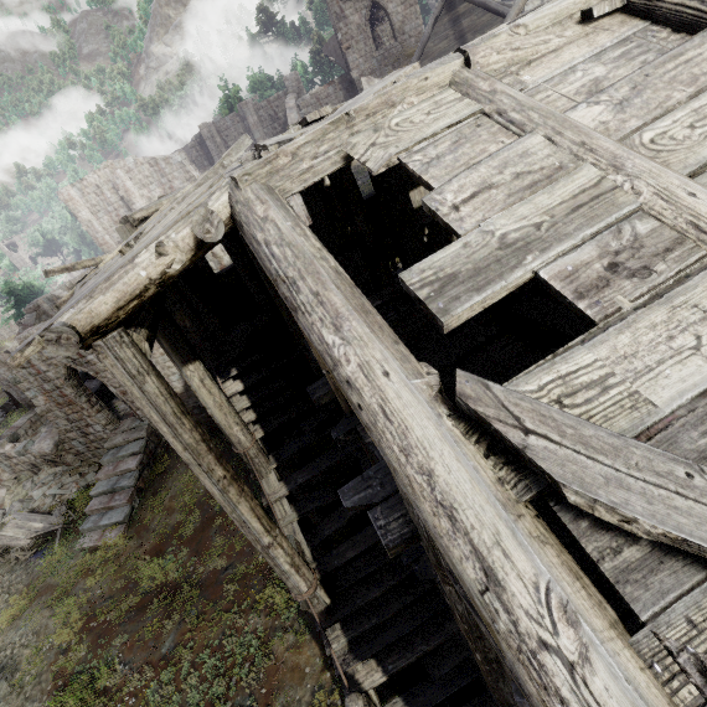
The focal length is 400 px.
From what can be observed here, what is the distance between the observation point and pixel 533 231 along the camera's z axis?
304cm

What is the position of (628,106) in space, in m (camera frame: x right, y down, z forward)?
(2.33, -2.10, 3.44)

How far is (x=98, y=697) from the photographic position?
10.1 meters

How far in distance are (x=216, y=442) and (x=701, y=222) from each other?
60.3ft

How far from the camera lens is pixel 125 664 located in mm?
11160

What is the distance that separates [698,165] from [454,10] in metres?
28.0

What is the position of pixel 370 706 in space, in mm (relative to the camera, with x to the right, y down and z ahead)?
(261, 5475, 6013)

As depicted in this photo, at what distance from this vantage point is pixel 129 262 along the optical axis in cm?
408

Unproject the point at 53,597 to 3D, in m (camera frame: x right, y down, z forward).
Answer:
(-11.25, 9.17, 14.60)

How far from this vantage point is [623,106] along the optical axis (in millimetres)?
3457

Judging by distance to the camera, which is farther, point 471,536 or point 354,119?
point 354,119

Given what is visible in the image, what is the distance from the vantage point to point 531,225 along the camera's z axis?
3.07 metres

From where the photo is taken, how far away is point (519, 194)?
325 centimetres

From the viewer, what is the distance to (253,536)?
570cm

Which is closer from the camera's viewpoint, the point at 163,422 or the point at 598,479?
the point at 598,479

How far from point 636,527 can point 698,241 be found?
6.89 feet

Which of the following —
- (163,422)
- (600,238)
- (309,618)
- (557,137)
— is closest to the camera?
(600,238)

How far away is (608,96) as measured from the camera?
11.6 feet

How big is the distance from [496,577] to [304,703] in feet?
31.7

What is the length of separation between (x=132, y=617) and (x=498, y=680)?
13.4 m

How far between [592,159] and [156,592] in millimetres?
16849

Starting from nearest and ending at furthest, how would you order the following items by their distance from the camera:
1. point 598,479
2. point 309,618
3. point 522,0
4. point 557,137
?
point 598,479 < point 557,137 < point 309,618 < point 522,0

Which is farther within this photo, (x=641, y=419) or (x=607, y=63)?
(x=607, y=63)
